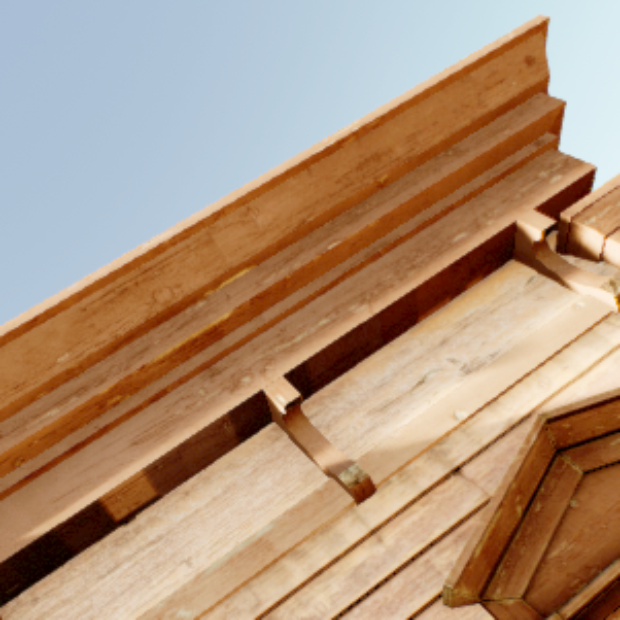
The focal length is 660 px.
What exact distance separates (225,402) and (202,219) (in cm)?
80

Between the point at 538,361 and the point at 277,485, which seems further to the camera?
the point at 538,361

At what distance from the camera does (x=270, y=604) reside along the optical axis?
84.5 inches

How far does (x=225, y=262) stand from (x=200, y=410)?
2.19ft

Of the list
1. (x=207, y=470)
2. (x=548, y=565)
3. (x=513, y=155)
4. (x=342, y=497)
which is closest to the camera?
(x=548, y=565)

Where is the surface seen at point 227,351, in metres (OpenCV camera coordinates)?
(-0.35, 0.18, 2.76)

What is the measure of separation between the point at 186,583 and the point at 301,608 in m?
0.43

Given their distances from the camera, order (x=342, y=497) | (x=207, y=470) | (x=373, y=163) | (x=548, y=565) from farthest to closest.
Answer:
(x=373, y=163) → (x=207, y=470) → (x=342, y=497) → (x=548, y=565)

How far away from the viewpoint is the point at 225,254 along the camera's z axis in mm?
2876

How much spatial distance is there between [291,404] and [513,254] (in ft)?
4.53

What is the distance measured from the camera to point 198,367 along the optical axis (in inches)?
106

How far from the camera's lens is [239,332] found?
2.80 meters

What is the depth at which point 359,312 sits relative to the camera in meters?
2.85

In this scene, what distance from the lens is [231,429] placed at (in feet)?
8.55

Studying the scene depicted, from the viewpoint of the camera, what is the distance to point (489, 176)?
11.0 ft

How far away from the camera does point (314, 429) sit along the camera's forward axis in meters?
2.63

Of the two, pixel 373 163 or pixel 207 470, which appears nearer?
pixel 207 470

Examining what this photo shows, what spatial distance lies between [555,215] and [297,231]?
1.24 meters

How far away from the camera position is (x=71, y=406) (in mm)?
2478

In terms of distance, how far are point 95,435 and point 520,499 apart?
1.60m

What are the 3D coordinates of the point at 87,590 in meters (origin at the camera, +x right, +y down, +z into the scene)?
(-0.84, 1.05, 2.27)

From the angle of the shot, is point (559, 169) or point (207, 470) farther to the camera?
point (559, 169)

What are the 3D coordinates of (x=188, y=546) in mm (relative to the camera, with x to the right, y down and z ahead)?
(-462, 898, 2355)
